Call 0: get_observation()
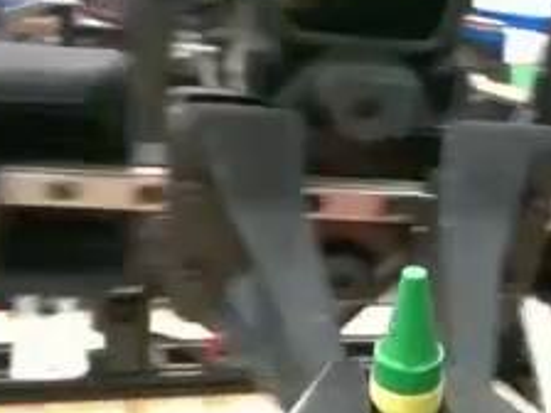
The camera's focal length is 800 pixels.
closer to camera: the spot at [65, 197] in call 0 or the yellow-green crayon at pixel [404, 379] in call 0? The yellow-green crayon at pixel [404, 379] in call 0
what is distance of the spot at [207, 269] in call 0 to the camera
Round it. 18cm
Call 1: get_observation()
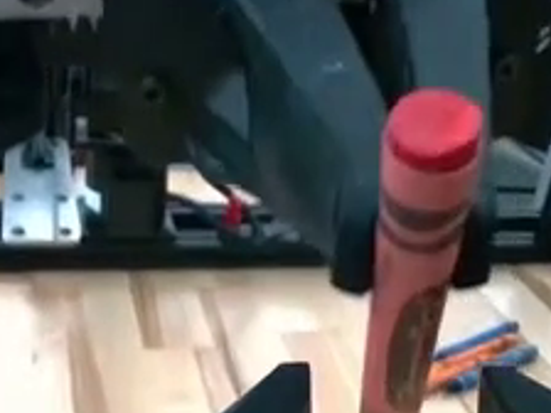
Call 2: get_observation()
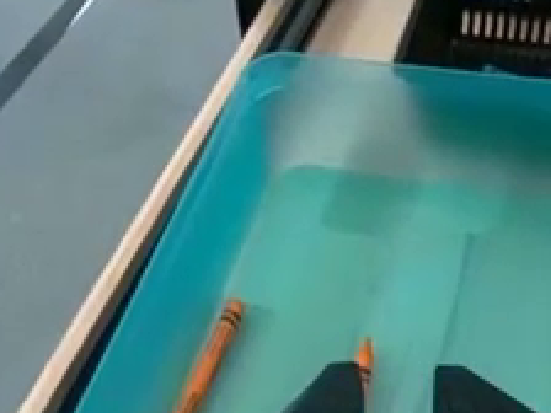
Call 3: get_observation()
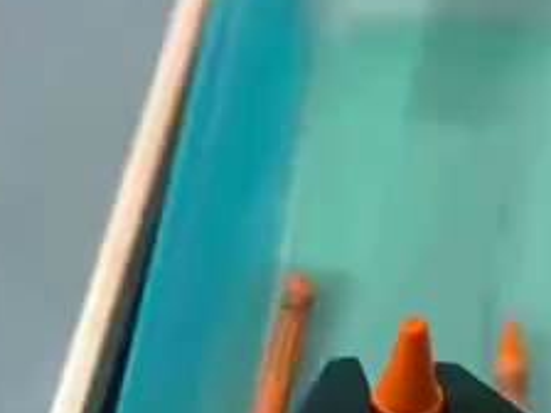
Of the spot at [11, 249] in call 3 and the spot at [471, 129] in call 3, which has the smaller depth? The spot at [471, 129] in call 3
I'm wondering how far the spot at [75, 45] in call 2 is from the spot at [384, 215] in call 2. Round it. 173cm
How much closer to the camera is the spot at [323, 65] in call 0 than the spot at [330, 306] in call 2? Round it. 17cm
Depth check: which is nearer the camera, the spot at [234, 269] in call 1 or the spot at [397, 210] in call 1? The spot at [397, 210] in call 1
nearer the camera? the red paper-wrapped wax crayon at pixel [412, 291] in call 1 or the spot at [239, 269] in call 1 The red paper-wrapped wax crayon at pixel [412, 291] in call 1
